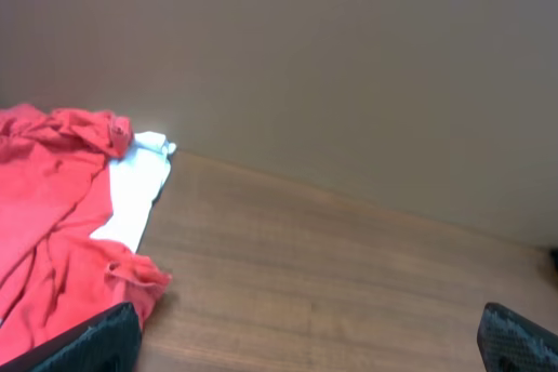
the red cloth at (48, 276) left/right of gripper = Left.
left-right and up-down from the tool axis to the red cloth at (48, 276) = 9 inches left, 5 inches down.
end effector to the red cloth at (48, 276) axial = 7 inches.
